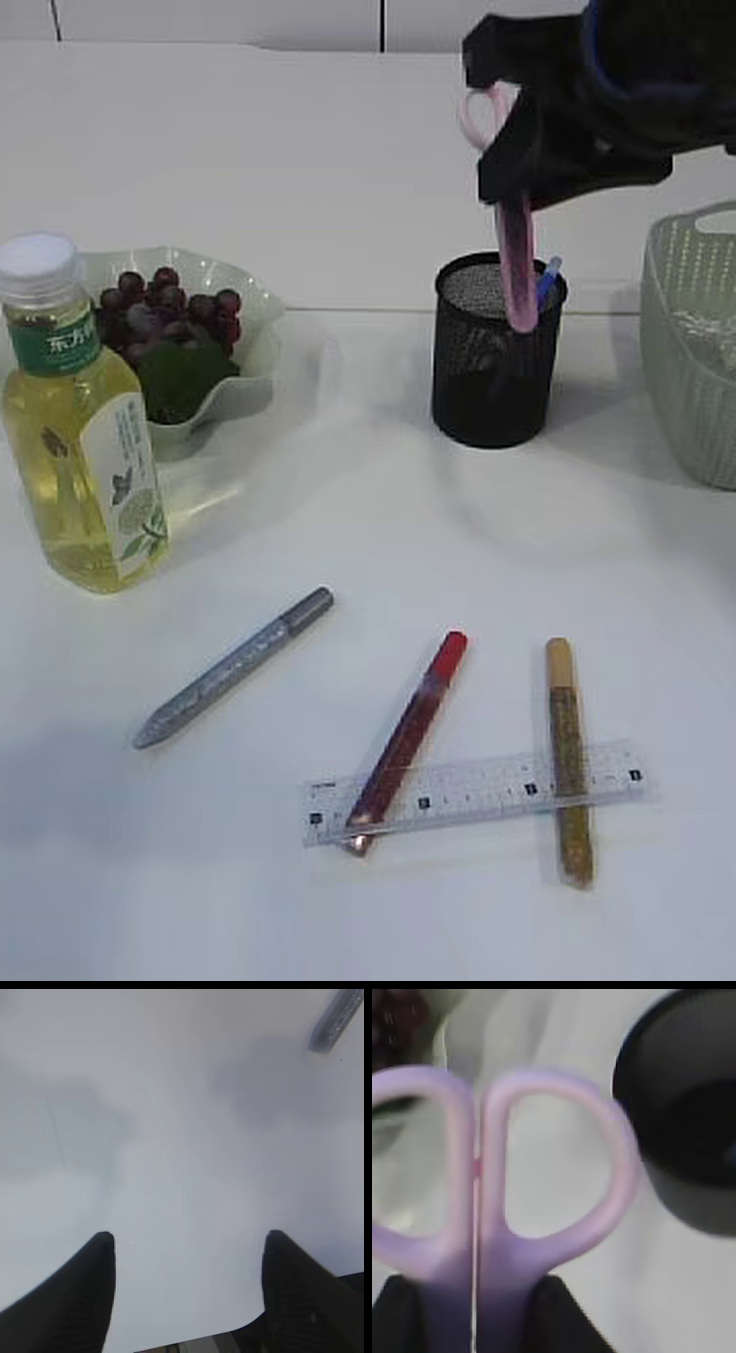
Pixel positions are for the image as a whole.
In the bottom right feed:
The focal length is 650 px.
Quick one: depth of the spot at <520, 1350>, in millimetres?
about 113 mm

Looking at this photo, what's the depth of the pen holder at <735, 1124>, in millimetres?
about 340 mm

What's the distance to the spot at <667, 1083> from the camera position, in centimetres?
about 32.7 cm

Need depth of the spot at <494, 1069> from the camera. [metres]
about 0.394 m

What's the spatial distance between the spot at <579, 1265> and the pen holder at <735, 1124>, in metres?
about 0.107 m

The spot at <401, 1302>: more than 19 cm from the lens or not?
no

